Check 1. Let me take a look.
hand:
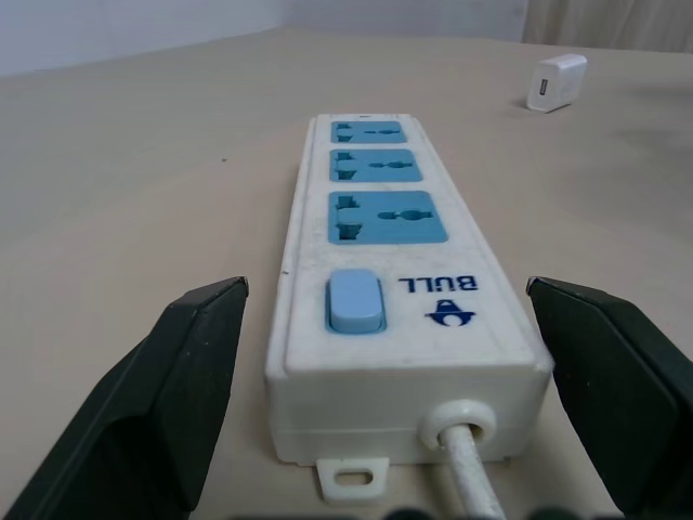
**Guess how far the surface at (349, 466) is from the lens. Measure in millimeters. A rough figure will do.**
96

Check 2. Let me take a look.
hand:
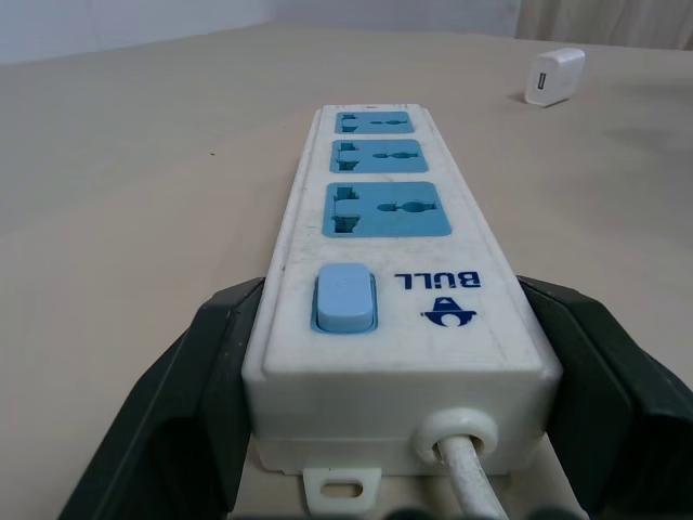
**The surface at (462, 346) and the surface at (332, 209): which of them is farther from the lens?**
surface at (332, 209)

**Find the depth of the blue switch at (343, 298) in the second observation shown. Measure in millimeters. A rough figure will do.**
81

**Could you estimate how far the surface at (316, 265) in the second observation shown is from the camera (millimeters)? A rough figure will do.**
96

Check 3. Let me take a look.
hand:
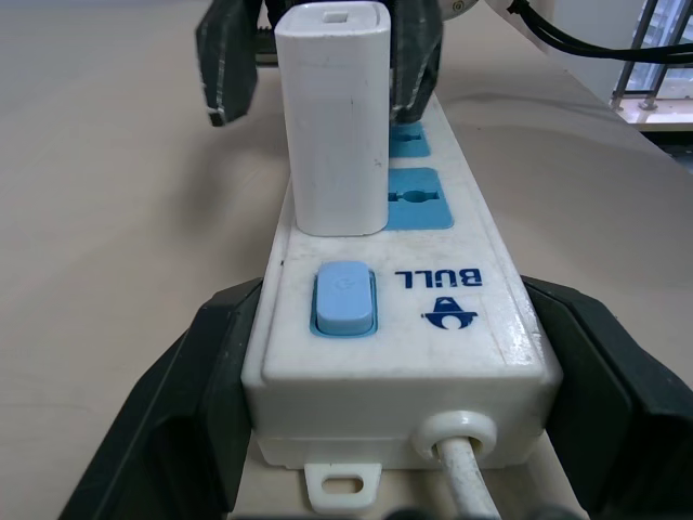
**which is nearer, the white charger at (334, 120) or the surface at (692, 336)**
white charger at (334, 120)

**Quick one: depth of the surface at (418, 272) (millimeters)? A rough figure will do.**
91

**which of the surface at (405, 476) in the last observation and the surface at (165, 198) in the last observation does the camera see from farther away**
surface at (165, 198) in the last observation

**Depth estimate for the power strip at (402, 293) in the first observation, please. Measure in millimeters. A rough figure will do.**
97

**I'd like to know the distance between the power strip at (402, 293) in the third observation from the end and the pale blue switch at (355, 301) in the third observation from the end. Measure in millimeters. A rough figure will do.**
14

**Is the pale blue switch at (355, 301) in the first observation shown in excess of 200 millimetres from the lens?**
no

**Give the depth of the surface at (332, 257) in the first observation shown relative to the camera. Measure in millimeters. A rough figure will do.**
109

